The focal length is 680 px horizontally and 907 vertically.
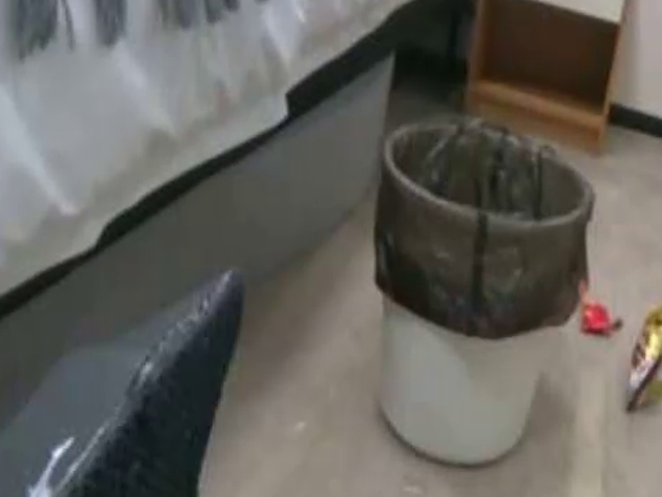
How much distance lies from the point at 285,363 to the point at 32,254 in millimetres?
404

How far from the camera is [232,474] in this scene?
75.7 cm

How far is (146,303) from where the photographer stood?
0.866 m

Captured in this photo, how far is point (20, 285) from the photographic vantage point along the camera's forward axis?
63.1cm

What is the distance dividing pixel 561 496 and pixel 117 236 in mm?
551

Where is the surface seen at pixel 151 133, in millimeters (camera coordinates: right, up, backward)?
(-158, 77, -652)

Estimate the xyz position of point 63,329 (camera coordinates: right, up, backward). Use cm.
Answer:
(-27.7, -6.5, -76.5)

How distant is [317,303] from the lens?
104.0 centimetres

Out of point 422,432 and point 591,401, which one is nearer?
point 422,432

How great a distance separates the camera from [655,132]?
6.376 ft

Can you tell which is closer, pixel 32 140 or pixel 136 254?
pixel 32 140

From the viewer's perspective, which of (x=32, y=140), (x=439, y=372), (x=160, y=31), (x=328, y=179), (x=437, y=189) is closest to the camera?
(x=32, y=140)

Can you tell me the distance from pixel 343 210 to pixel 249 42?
1.774 feet

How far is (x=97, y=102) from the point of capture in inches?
22.94

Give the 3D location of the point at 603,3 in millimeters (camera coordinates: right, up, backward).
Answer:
(677, 460, -1617)

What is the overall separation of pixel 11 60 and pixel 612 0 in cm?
148.0

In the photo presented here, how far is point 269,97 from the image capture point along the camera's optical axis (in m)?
0.828

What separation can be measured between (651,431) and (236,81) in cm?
64.5

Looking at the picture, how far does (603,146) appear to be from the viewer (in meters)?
1.782

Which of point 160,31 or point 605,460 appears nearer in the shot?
point 160,31

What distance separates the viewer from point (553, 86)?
1933 mm

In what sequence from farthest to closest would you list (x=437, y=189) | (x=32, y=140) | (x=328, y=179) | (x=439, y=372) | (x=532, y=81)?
(x=532, y=81) > (x=328, y=179) > (x=437, y=189) > (x=439, y=372) > (x=32, y=140)

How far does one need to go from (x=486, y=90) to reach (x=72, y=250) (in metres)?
1.443
